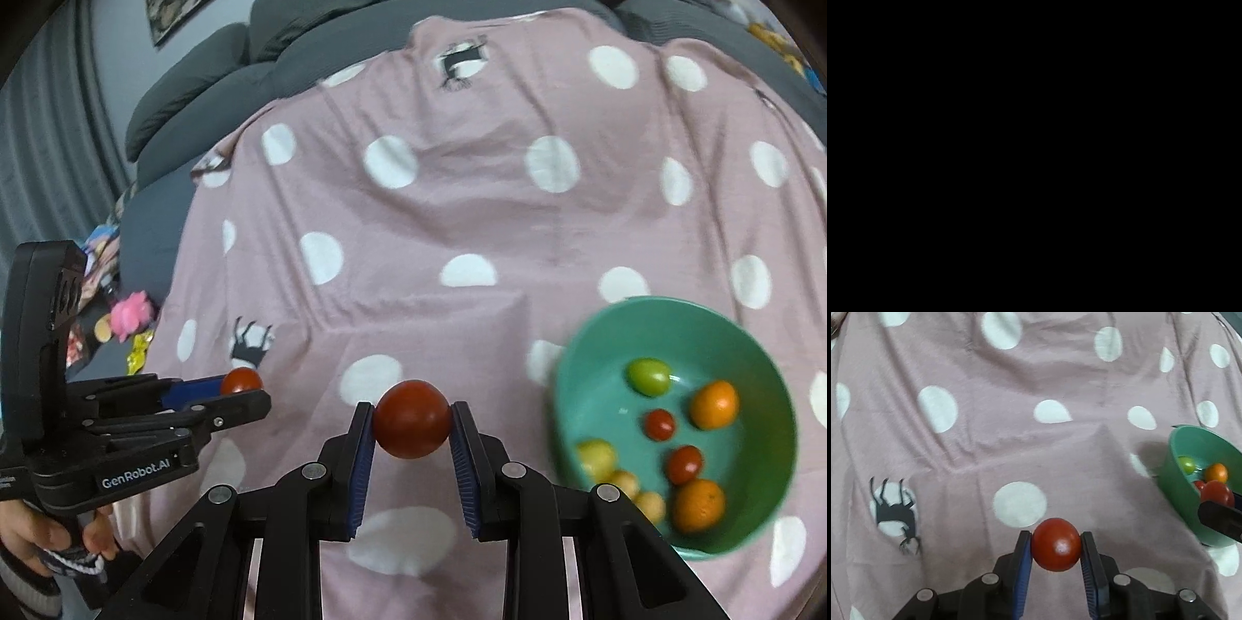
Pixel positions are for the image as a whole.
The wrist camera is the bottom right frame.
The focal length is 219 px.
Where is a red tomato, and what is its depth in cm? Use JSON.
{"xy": [1057, 547], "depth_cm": 10.2}
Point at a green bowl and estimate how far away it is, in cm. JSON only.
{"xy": [1176, 464], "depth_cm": 23.5}
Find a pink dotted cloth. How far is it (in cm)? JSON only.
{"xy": [987, 400], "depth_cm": 31.1}
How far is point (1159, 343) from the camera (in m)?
0.387
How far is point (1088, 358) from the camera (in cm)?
34.5
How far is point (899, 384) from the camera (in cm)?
22.6
